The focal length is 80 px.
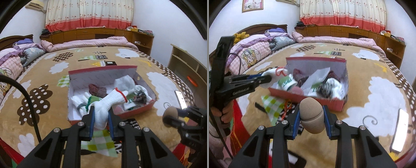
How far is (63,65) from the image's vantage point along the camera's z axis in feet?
1.751

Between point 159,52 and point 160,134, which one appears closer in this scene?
point 160,134

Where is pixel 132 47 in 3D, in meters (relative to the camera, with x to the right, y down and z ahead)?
(0.499, -0.633, 1.023)

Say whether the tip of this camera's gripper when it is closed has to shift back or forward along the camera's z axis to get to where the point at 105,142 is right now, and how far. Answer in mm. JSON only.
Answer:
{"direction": "forward", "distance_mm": 37}

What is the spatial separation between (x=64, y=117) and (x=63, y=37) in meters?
2.368

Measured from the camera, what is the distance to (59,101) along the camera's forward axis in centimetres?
27.3

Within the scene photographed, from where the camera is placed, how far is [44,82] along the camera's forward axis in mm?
383

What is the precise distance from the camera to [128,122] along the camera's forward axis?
0.210 m

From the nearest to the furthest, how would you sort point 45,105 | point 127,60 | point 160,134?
point 160,134, point 45,105, point 127,60

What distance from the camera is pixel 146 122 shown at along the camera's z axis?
203 millimetres

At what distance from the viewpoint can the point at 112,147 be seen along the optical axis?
0.158 metres

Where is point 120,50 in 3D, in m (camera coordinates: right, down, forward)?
(0.234, -0.420, 0.796)

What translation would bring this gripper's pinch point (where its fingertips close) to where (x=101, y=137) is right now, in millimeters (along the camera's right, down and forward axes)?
(4, 93, 48)

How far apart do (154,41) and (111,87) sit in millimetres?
2091

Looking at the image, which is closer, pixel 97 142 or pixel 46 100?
pixel 97 142

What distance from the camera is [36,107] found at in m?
0.243

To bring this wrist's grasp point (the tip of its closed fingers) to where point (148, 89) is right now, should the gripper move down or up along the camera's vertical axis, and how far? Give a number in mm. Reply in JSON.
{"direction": "up", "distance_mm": 32}

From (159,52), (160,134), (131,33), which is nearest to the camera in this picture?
(160,134)

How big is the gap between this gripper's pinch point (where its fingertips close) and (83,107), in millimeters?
98

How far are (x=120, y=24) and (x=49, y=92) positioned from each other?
282.7 centimetres

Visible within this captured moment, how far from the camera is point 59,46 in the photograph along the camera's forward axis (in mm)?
932

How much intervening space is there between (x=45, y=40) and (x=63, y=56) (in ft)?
2.355

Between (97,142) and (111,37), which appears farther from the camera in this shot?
(111,37)

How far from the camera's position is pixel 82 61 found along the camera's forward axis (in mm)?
559

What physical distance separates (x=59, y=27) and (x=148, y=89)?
277.3 cm

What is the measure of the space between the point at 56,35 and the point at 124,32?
6.572 ft

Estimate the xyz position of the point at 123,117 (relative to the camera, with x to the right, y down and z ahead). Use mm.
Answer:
(66, 81, 206)
